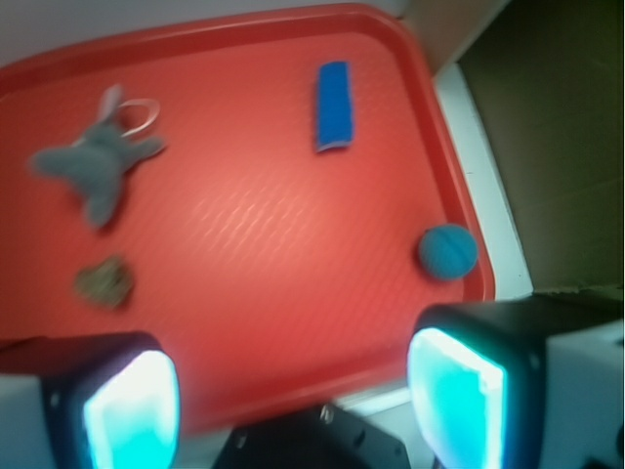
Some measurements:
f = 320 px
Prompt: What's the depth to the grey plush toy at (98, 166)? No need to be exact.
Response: 20 centimetres

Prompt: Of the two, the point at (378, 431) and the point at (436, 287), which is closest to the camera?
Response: the point at (378, 431)

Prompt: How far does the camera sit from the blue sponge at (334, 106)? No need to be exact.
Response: 25 centimetres

